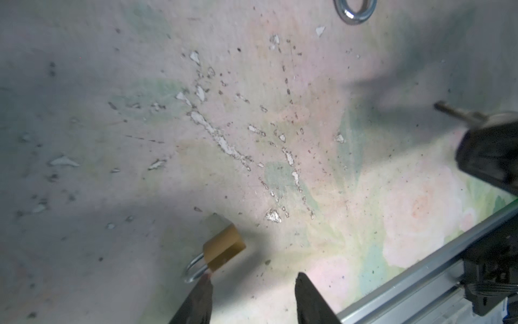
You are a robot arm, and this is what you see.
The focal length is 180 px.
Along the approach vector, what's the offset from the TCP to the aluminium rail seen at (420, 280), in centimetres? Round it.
5 centimetres
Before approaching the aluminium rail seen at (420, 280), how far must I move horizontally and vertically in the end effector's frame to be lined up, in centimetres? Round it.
right 16 centimetres, down 7 centimetres
